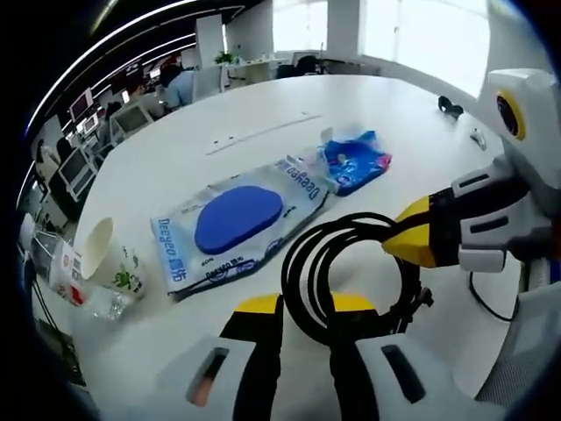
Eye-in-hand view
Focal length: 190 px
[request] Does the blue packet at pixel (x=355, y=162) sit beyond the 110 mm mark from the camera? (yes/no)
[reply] Yes.
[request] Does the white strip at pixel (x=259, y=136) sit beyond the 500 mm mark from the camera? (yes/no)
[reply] No.
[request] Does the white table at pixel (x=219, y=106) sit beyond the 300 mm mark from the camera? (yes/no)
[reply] Yes.
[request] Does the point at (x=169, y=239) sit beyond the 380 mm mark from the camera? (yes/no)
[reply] No.
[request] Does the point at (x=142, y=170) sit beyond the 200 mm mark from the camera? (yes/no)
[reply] Yes.
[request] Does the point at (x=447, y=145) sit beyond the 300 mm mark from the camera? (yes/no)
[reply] Yes.
